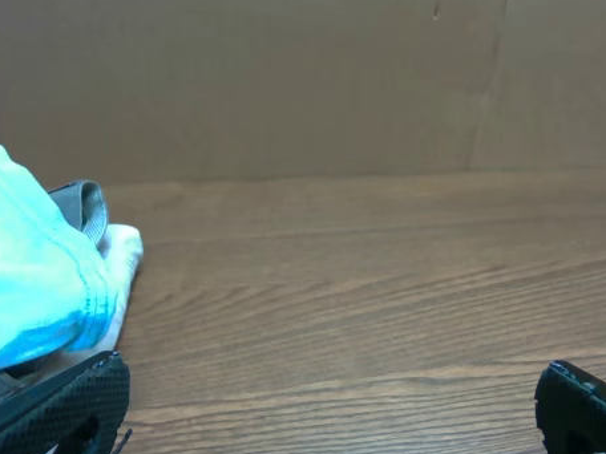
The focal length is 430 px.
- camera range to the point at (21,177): 10 inches
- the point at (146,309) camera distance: 15 inches
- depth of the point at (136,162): 23 inches
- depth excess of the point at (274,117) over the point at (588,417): 20 inches
